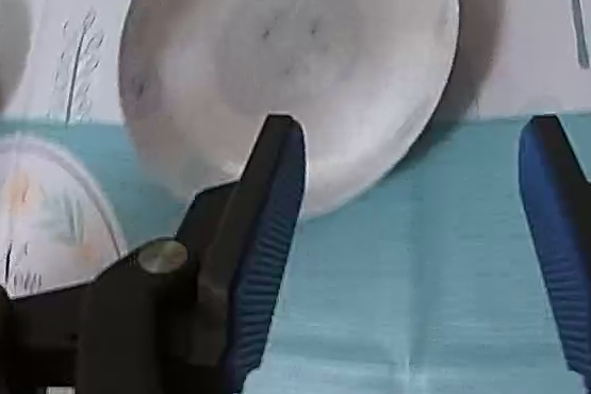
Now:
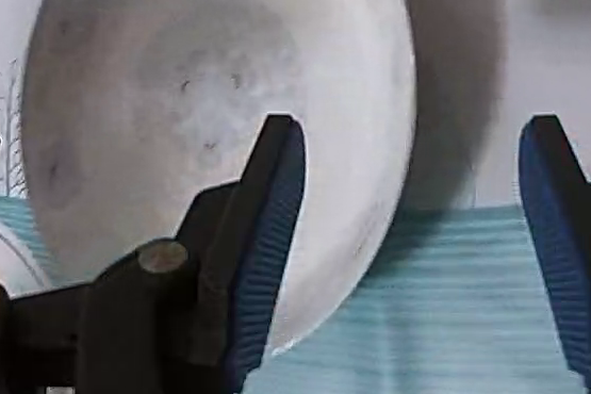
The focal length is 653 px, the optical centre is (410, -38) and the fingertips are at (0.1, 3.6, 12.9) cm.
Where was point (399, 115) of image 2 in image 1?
[438, 60]
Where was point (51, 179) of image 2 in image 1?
[139, 96]
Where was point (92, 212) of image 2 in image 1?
[171, 124]
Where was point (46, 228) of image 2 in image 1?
[131, 131]
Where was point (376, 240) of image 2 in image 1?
[407, 143]
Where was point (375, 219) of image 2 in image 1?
[408, 129]
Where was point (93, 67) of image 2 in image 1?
[184, 15]
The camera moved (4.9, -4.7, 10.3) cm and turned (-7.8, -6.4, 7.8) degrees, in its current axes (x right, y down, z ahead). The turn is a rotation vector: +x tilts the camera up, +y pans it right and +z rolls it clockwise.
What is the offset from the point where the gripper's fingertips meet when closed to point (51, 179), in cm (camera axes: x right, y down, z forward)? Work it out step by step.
Match in image 1: (139, 96)
Lens distortion: too large to triangulate
Depth ≈ 21.9 cm
Right of the camera ≈ -14.2 cm
Down from the camera ≈ 8.6 cm
Offset = (right, down, depth) - fingertips = (-14.2, 8.6, 21.9) - (0.1, 3.6, 12.9) = (-14.3, 5.0, 9.0) cm
Is that point where the fingertips would close? no
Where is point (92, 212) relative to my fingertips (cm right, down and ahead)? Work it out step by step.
Match in image 1: (171, 124)
Lens distortion: too large to triangulate
Depth ≈ 21.7 cm
Right of the camera ≈ -12.3 cm
Down from the camera ≈ 9.6 cm
Offset = (right, down, depth) - fingertips = (-12.3, 9.6, 21.7) - (0.1, 3.6, 12.9) = (-12.4, 6.0, 8.8) cm
Is that point where the fingertips would close? no
